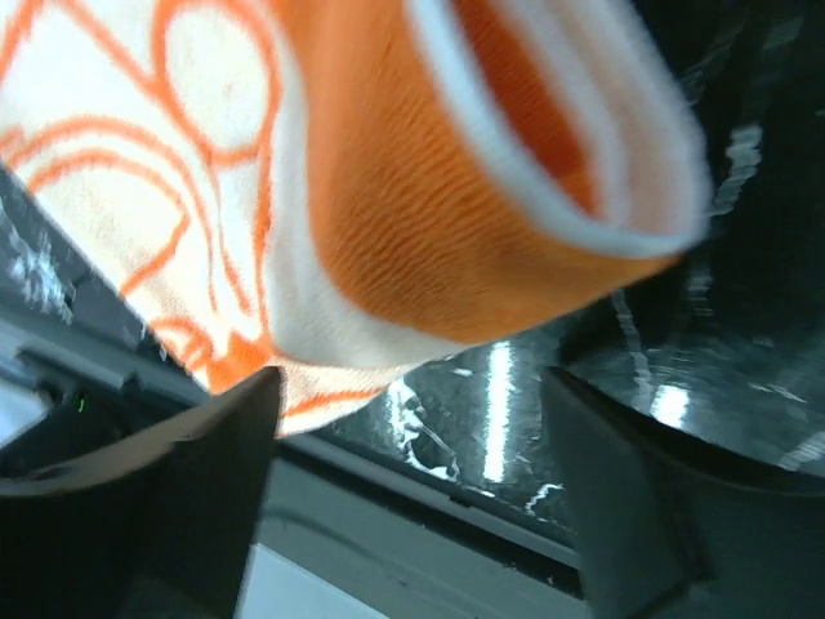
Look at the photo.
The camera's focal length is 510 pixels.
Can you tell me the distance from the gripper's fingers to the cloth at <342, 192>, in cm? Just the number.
7.1
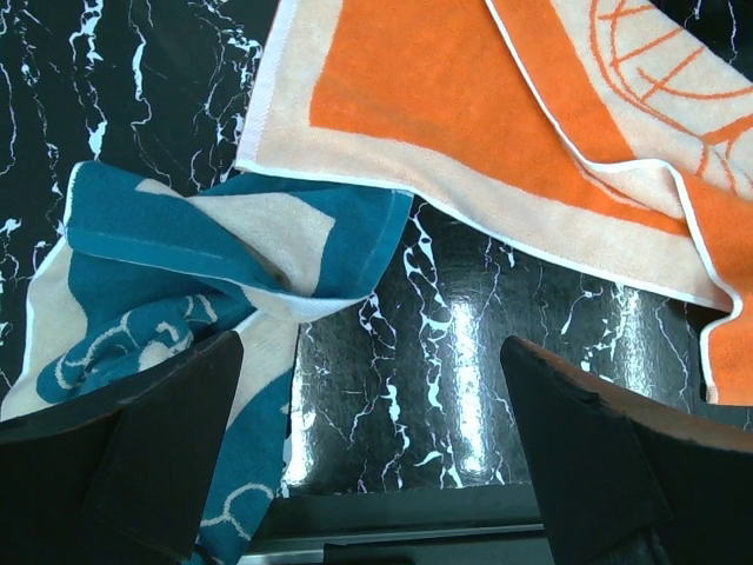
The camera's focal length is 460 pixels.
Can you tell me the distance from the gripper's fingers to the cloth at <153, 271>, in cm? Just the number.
25.0
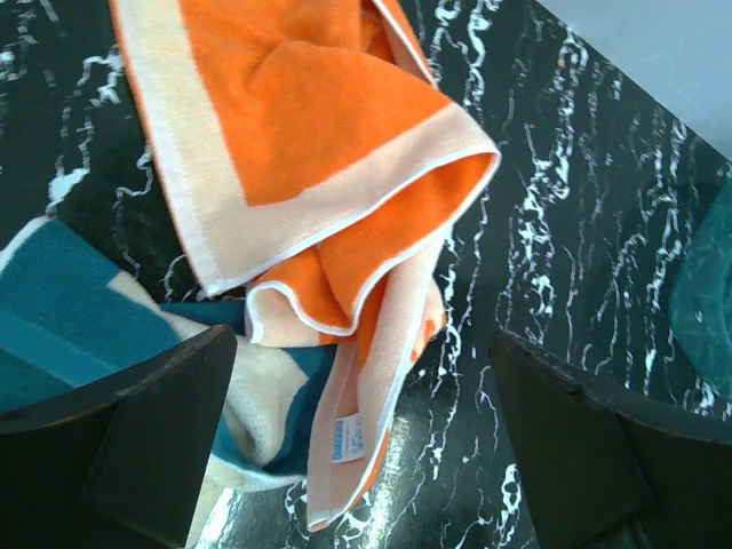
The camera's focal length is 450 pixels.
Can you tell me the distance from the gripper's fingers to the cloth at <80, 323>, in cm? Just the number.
18.1
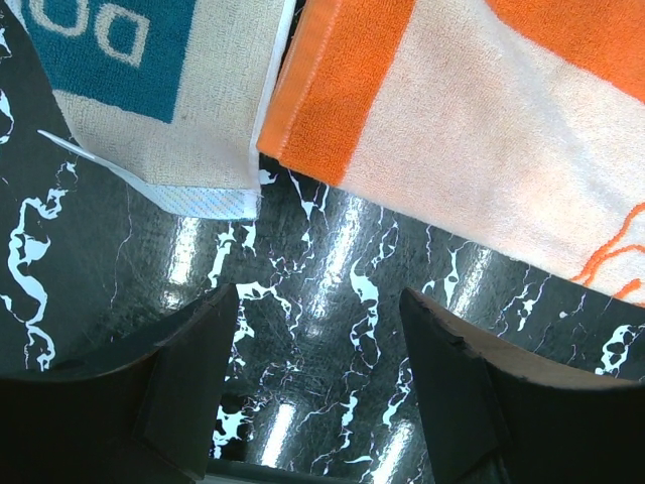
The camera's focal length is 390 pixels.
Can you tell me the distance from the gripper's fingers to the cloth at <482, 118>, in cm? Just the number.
15.6
